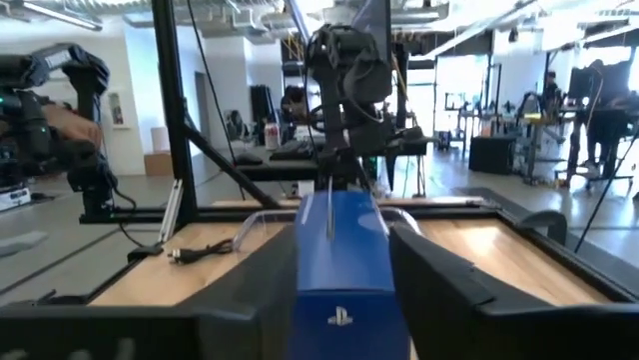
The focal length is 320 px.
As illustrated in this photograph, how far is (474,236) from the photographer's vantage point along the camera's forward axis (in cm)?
64.0

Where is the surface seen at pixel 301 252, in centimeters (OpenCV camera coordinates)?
(-0.9, 3.9, 18.0)

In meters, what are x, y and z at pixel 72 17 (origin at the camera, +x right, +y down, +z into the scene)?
(-3.312, -2.225, 4.338)

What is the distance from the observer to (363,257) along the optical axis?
170 millimetres

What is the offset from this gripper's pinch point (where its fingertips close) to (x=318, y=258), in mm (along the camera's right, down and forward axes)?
(-11, 21, 62)

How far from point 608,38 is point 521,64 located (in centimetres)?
91.1

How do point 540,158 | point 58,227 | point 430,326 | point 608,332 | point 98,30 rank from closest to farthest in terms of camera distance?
1. point 608,332
2. point 430,326
3. point 58,227
4. point 540,158
5. point 98,30

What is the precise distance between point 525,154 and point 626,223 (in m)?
1.577

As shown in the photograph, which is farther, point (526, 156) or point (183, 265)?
point (526, 156)

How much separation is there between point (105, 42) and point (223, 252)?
518.7 cm

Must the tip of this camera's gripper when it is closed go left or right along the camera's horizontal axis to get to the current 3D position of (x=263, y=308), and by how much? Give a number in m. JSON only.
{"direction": "left", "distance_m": 0.021}

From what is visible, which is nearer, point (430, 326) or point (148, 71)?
point (430, 326)

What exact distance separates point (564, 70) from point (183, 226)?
5295 mm

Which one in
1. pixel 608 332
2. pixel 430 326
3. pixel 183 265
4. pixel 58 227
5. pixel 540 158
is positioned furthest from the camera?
pixel 540 158

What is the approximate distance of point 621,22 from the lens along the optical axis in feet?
13.152

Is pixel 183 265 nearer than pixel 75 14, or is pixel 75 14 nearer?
pixel 183 265

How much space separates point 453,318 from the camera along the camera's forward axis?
6.7 centimetres

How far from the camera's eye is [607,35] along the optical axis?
12.814ft

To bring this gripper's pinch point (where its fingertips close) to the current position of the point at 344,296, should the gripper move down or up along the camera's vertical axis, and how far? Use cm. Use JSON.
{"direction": "down", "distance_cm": 3.1}

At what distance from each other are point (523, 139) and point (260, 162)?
14.013 feet

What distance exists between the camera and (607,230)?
266.2 centimetres

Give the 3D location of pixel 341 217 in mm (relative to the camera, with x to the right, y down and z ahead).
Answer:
(17, 25, 231)

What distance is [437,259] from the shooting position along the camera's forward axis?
79 millimetres

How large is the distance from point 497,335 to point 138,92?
5461 millimetres

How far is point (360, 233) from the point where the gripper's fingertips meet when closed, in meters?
0.096

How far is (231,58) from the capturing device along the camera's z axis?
4889 millimetres

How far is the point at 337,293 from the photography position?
143 millimetres
